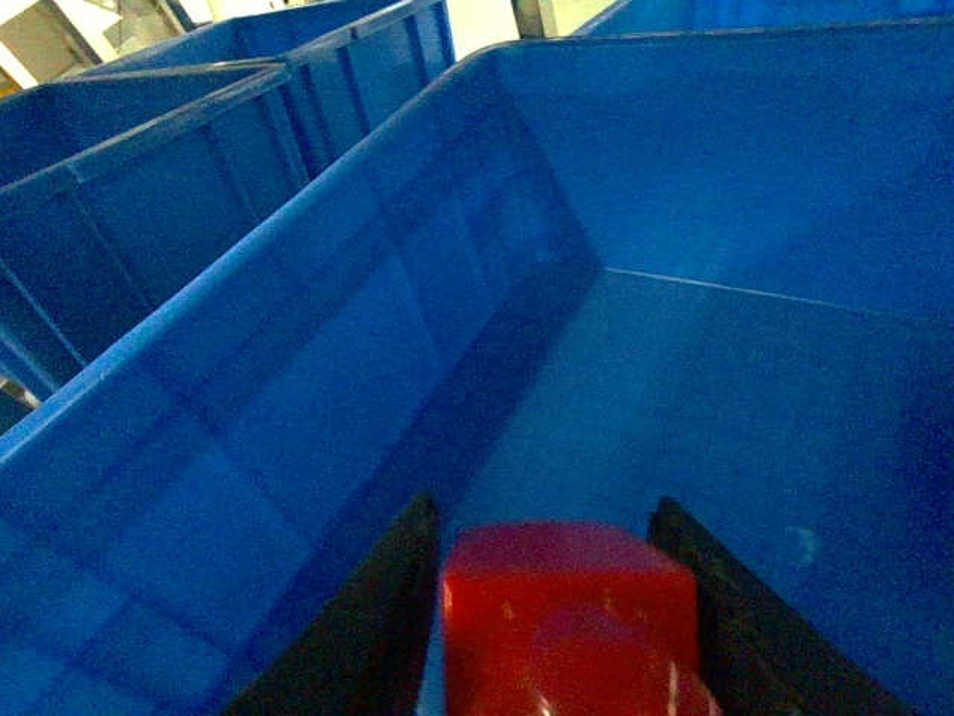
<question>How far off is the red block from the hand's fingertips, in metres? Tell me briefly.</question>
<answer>0.028 m, roughly.</answer>
